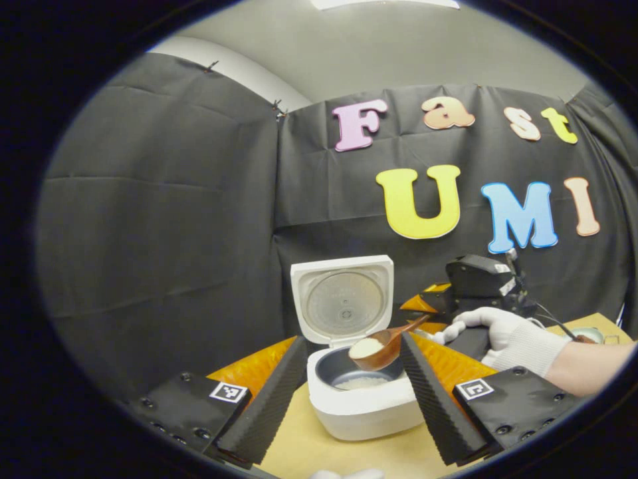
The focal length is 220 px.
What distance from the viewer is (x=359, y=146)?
0.925 metres

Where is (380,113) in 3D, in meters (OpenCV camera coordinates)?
(0.287, -0.740, 0.876)

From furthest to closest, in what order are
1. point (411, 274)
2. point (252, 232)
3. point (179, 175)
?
1. point (252, 232)
2. point (411, 274)
3. point (179, 175)

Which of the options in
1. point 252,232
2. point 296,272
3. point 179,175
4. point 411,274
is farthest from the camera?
point 252,232

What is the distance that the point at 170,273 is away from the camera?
578mm

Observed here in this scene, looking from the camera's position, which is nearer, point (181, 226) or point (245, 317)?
point (181, 226)

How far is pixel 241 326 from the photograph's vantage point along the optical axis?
2.520 ft

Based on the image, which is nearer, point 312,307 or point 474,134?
point 312,307

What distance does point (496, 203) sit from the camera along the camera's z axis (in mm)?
625

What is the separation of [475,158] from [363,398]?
102.6cm

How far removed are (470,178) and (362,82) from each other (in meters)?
2.105

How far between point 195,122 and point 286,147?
555 millimetres

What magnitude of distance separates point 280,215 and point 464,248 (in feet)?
2.879

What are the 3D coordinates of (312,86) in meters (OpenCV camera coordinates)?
(-0.186, -2.183, 2.028)

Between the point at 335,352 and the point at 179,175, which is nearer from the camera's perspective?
the point at 335,352

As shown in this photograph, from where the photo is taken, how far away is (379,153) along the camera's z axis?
87.2 centimetres

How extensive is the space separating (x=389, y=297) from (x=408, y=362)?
43.6 cm

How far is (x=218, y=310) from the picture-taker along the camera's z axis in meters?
0.704

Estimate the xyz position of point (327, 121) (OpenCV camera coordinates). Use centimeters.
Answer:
(2.1, -73.5, 100.1)

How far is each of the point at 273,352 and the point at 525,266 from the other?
0.974 meters

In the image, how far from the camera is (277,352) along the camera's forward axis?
119 mm

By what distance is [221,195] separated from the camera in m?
0.789

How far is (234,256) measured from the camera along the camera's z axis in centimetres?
81.6
